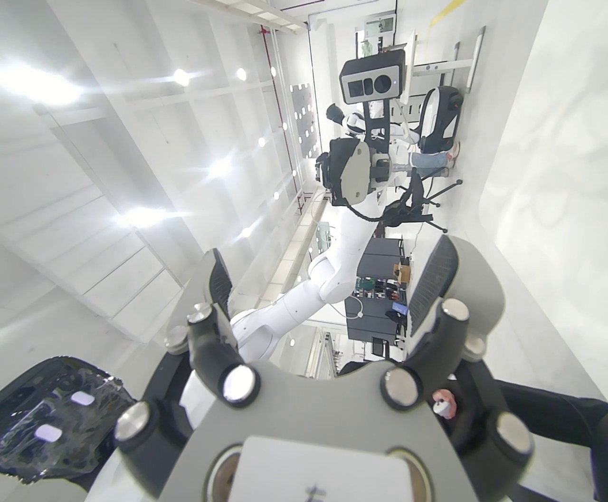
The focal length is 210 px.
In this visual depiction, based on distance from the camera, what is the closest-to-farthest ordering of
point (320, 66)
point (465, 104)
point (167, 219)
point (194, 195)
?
point (465, 104), point (167, 219), point (194, 195), point (320, 66)

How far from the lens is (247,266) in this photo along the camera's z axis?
4.782 m

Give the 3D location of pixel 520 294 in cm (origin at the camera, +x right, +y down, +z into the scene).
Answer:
(115.4, 35.1, 123.2)

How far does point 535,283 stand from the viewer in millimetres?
279

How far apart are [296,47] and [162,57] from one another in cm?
393.4

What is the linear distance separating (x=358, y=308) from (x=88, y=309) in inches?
168.44

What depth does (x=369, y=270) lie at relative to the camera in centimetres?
453.9

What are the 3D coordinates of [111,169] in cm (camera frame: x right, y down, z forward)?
(-257.0, -79.3, 258.4)

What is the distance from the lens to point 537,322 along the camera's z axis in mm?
1120

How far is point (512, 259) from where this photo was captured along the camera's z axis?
32.4 cm

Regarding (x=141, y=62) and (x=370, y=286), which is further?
(x=370, y=286)

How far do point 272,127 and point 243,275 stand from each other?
3674 mm

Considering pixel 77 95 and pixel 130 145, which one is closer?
pixel 77 95

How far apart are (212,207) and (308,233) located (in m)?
3.103

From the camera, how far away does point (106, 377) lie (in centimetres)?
41.1

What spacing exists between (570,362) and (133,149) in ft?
13.932

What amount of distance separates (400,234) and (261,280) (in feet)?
11.513

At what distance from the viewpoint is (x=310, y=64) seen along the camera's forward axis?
5687 mm

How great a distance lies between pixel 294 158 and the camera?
240.53 inches

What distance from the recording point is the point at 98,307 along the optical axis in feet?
8.436

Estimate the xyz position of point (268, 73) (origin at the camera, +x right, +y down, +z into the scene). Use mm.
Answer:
(-1306, -3906, 5144)

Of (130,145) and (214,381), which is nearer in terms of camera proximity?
(214,381)

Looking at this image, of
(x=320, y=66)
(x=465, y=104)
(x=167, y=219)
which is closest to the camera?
(x=465, y=104)
